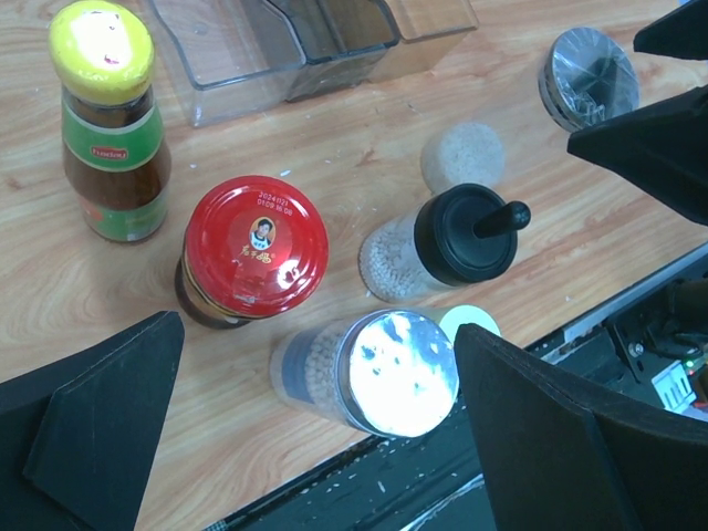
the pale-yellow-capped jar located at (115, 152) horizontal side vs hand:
left
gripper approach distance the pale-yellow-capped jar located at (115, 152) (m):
0.081
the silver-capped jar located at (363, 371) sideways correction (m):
right 0.020
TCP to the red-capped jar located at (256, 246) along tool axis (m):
0.064
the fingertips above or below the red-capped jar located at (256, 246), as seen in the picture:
below
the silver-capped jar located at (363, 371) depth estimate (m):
0.208
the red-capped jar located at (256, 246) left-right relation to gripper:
left
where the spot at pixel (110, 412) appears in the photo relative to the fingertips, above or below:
below
